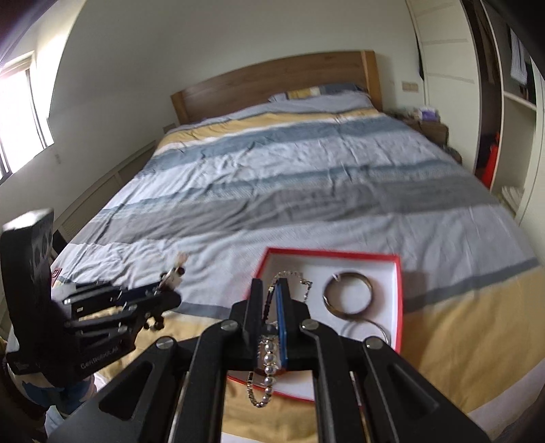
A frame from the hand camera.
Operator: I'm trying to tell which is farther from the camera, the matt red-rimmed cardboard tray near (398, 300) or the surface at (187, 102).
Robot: surface at (187, 102)
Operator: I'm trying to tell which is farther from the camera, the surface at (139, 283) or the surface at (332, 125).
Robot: surface at (332, 125)
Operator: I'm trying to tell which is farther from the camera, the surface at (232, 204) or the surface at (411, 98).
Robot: surface at (411, 98)
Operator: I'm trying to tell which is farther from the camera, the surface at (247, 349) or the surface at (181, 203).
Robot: surface at (181, 203)
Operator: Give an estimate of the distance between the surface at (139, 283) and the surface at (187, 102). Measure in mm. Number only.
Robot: 1828
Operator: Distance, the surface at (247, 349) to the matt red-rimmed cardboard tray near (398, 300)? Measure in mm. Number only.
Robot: 234
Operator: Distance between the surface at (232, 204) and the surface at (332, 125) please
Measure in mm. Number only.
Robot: 758
